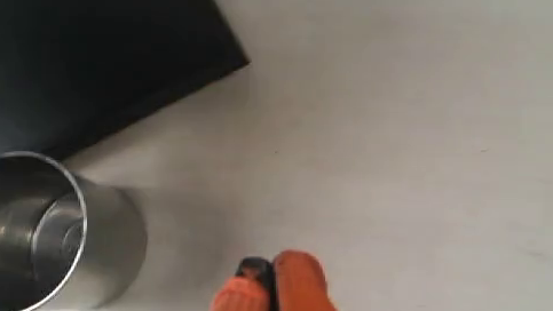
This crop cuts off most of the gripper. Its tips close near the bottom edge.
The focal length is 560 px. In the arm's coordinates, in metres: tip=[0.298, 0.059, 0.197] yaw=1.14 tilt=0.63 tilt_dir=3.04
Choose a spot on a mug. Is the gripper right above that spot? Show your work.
Mug: at (28, 233)
Spot straight below the gripper: (352, 289)
Offset right in the image ~ -0.204 m
Offset up in the image ~ 0.030 m
Image right, in the arm's axes = (cos(yaw), sin(yaw)) = (cos(1.14), sin(1.14)) = (0.418, 0.909)
Image up, in the arm's axes = (-sin(yaw), cos(yaw)) = (-0.909, 0.418)
Move = offset right * image right + offset up * image up = -0.204 * (0.418, 0.909) + 0.030 * (-0.909, 0.418) = (-0.113, -0.173) m
Target = tip + move = (0.298, 0.059) + (-0.113, -0.173) = (0.185, -0.114) m
Distance to move = sqrt((-0.113)**2 + (-0.173)**2) = 0.207 m
Lined up (within 0.02 m)? 0.207 >= 0.02, so no
